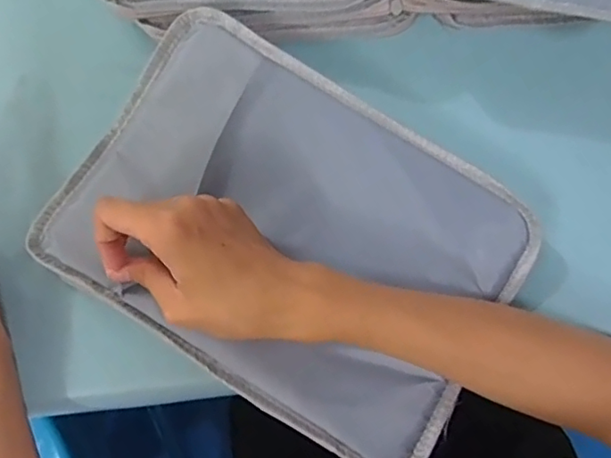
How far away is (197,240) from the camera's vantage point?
1.085 feet

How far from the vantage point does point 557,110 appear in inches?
19.02

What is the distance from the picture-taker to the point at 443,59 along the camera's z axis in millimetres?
477

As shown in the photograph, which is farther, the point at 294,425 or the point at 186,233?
the point at 294,425

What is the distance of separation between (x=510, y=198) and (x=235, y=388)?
23.9 centimetres

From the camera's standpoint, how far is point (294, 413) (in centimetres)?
38.3

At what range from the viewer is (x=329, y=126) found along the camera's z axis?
0.428 meters

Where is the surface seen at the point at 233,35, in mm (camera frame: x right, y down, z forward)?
(-55, -144, 432)

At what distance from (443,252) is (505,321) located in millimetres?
66

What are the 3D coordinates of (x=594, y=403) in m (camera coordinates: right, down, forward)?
(0.182, 0.111, 0.369)

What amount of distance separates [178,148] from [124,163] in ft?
0.136

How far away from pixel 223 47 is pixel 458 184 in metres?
0.200

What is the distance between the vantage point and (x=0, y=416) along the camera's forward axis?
367 mm

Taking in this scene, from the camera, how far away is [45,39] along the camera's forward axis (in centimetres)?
48.7

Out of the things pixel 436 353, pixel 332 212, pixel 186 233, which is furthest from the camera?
pixel 332 212

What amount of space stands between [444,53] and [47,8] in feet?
1.112

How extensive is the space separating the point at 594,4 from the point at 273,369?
0.334 m

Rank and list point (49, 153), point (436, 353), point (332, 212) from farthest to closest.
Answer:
point (49, 153) → point (332, 212) → point (436, 353)

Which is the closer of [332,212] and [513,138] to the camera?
[332,212]

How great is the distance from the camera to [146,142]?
42.1cm

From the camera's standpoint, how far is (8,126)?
0.466 m

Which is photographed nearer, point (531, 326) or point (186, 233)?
point (186, 233)

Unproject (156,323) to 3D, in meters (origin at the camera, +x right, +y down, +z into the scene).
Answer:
(-0.102, 0.065, 0.383)
